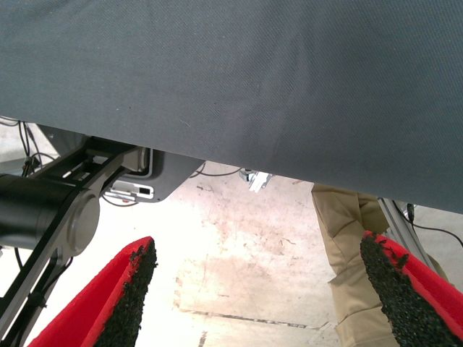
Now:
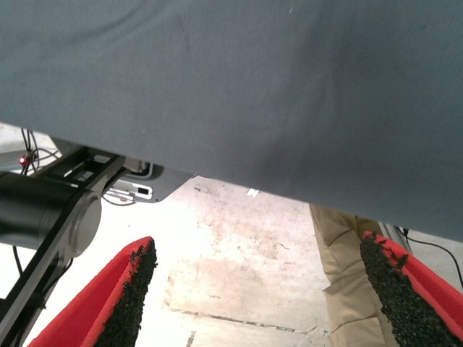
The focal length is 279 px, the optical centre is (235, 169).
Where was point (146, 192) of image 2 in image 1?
[147, 192]
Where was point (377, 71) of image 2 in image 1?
[349, 27]
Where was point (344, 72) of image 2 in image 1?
[315, 31]
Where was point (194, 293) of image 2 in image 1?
[204, 293]
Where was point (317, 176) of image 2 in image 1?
[299, 147]
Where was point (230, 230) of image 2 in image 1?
[235, 227]
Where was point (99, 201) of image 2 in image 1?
[97, 199]
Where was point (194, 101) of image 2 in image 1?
[165, 73]
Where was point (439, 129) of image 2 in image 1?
[421, 88]
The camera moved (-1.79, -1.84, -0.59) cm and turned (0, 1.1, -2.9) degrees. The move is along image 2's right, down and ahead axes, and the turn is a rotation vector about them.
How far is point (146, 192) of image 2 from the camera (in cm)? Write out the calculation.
Match in image 1: (147, 192)
Lens distortion: small
Corrected for the turn = (147, 192) rotated by (0, -1.1, 2.9) degrees = (140, 187)
Parallax in x = 140 - 146 = -6 px, too small to triangulate
Depth ~ 104.3 cm
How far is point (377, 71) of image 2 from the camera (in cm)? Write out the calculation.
Match in image 1: (349, 27)
Lens distortion: small
Corrected for the turn = (349, 27) rotated by (0, -1.1, 2.9) degrees = (350, 34)
Parallax in y = 34 - 71 = -37 px
Pixels from centre = 34 - 169 = -135 px
Depth = (focal length * move down - pixels from centre * move ahead) / parallax = (279 * (-1.84) - (-135) * (-0.59)) / (-37) = (-513.36 - 79.65) / (-37) = -593.01 / (-37) = 16.0 cm
